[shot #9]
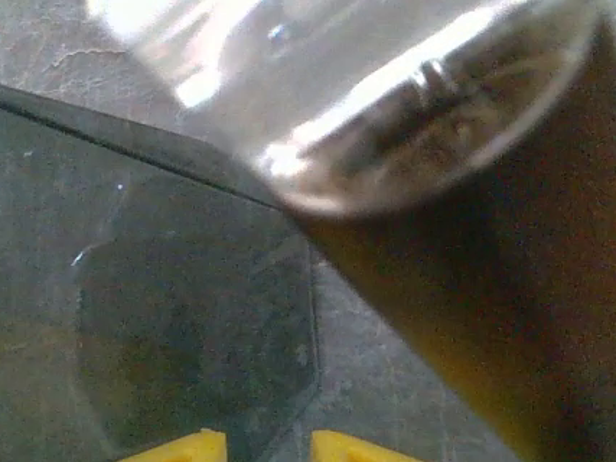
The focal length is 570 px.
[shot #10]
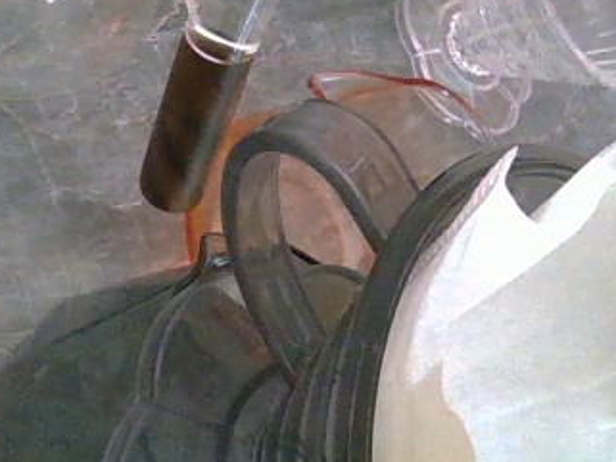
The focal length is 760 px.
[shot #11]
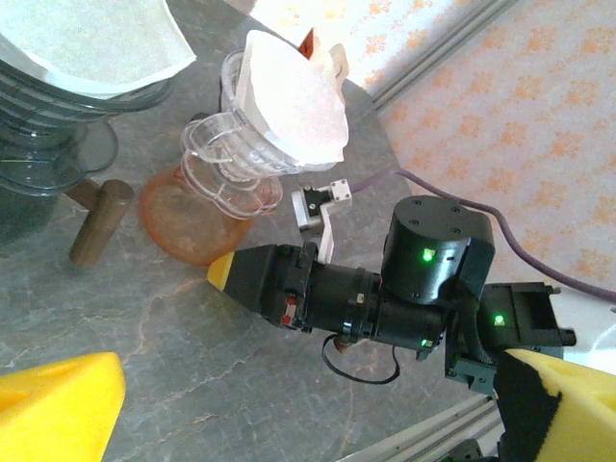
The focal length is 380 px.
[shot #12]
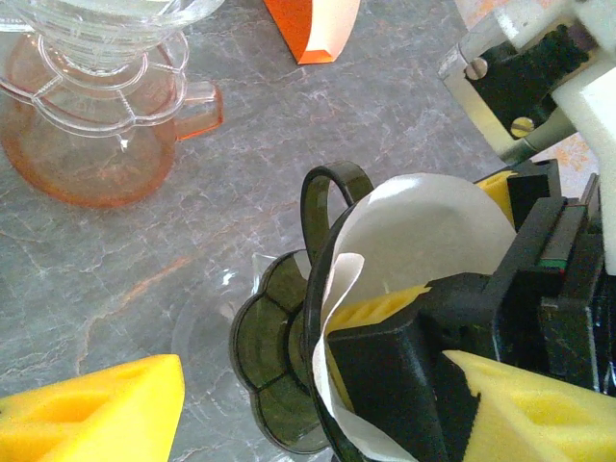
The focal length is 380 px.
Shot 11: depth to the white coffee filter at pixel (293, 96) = 0.257 meters
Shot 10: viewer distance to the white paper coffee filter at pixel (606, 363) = 0.149 meters
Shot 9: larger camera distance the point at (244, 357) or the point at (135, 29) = The point at (135, 29)
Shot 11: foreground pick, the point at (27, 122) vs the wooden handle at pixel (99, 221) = The point at (27, 122)
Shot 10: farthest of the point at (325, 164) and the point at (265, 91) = The point at (265, 91)
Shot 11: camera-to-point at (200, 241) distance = 0.375 meters
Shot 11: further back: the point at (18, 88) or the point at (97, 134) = The point at (97, 134)
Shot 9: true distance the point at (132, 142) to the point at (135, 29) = 0.038 meters
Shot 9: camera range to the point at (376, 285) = 0.121 meters
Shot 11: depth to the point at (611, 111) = 0.638 meters
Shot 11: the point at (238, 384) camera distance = 0.331 meters
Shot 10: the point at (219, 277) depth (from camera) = 0.168 meters
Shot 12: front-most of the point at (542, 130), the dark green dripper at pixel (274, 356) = The point at (542, 130)
